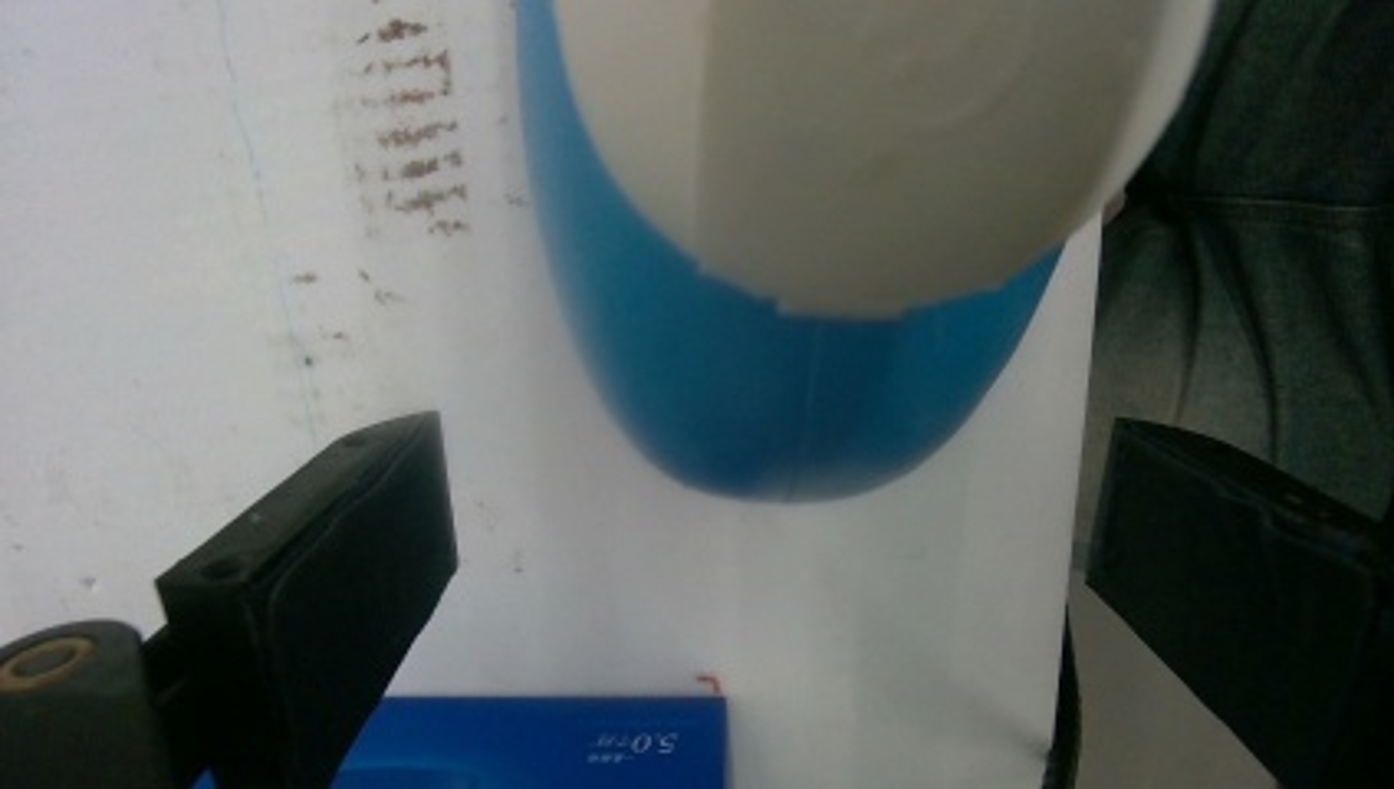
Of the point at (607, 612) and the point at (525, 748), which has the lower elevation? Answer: It's the point at (607, 612).
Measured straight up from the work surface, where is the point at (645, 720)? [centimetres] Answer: Its height is 1.6 centimeters.
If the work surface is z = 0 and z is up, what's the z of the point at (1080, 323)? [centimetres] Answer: Its height is 0.0 centimeters.
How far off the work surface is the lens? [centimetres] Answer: The camera is at 26.0 centimeters.
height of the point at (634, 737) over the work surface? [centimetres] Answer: Its height is 2.6 centimeters.
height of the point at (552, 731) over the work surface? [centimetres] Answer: It's 2.2 centimeters up.
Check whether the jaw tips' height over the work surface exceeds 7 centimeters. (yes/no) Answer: yes
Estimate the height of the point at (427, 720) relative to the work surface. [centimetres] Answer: Its height is 1.6 centimeters.
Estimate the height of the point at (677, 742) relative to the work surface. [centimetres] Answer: Its height is 2.9 centimeters.
